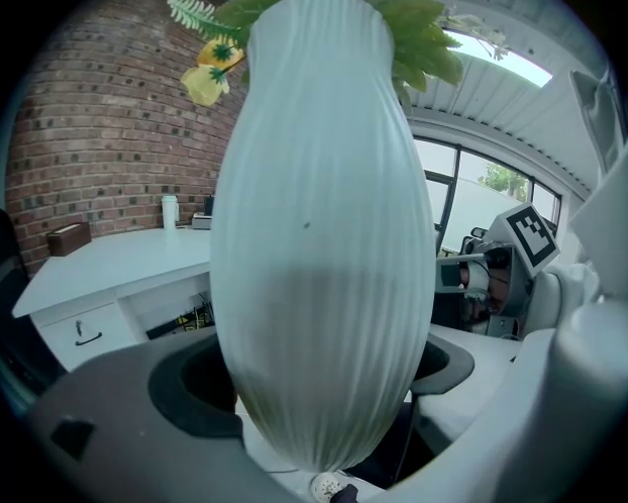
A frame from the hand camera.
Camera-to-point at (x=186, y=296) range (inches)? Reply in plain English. I'd estimate 33.5 in.
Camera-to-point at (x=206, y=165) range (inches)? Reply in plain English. I'd estimate 33.8 in.
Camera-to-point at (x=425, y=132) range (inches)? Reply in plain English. I'd estimate 70.9 in.
